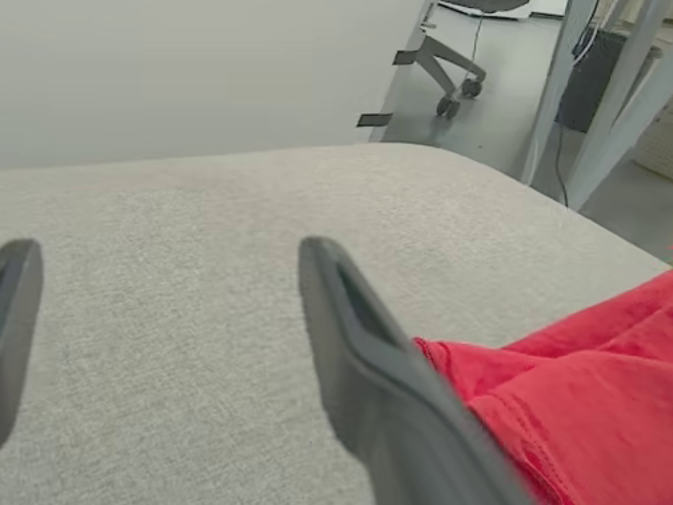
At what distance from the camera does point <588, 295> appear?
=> Approximately 48.1 centimeters
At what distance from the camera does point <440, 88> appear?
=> Approximately 222.3 centimeters
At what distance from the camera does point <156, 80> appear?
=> Approximately 68.2 centimeters
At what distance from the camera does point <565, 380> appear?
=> Approximately 33.0 centimeters
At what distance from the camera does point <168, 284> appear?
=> Approximately 32.4 centimeters
